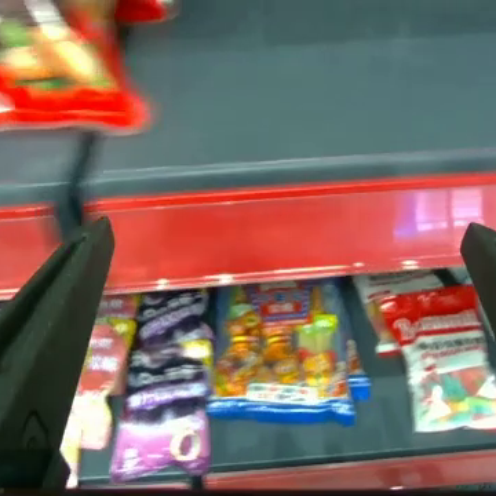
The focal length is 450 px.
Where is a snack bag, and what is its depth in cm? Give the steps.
Pixel: (430, 317)
Opposite edges: (429, 291), (469, 427)
Size in pixels = √((469 − 429)² + (427 − 291)²) = 142 px
Real size ≈ 15.9 cm
Distance from the camera = focal length × real size ÷ size in pixels = 450 × 15.9 ÷ 142 = 50.4 cm
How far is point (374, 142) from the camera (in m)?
0.19
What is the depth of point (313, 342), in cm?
52.0
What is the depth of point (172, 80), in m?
0.24
